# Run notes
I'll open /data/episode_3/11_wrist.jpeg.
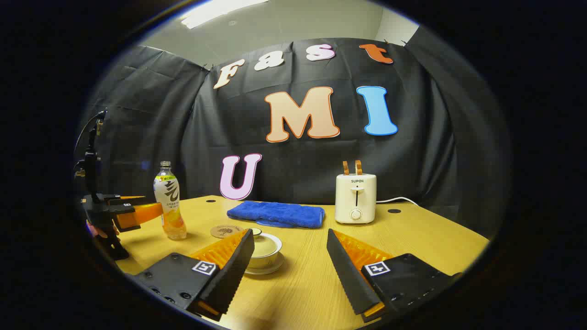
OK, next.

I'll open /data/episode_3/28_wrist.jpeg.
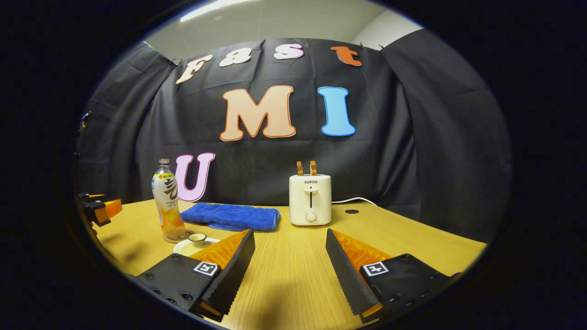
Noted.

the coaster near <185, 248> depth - 20.9 cm
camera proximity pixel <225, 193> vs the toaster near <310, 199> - the toaster near <310, 199>
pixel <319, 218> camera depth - 40.7 cm
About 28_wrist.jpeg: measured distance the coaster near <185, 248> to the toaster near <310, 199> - 36.1 cm
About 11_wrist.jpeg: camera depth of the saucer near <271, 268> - 18.7 cm
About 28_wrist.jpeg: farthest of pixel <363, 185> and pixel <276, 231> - pixel <363, 185>
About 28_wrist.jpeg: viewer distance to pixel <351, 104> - 63.7 cm
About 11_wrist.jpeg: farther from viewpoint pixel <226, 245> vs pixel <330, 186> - pixel <330, 186>
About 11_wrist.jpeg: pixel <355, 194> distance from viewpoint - 39.8 cm
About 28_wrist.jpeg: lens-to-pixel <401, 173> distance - 62.7 cm
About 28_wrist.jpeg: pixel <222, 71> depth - 65.8 cm
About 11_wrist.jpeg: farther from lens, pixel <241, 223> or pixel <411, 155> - pixel <411, 155>
